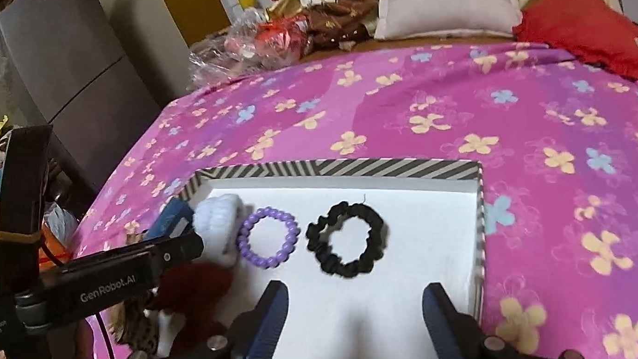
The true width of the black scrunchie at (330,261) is 0.060 meters.
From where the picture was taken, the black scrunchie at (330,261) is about 0.217 meters away.
